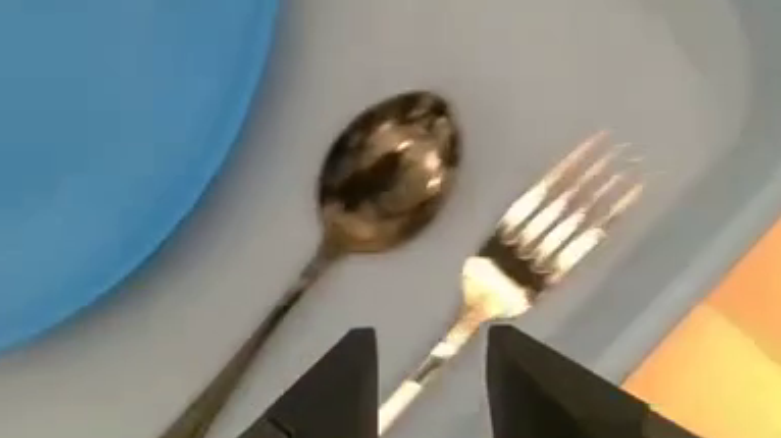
- From the tips of the fingers, how far forward along the approach axis is the fork near (557, 216)? (Unit: cm)
- 10.8 cm.
- How far to go forward till I'm level with the spoon near (382, 168)? (Unit: cm)
- 11.2 cm.
- How much lateral travel brings the tool tip in line with the fork near (557, 216)? (Unit: cm)
- Right by 4.6 cm.
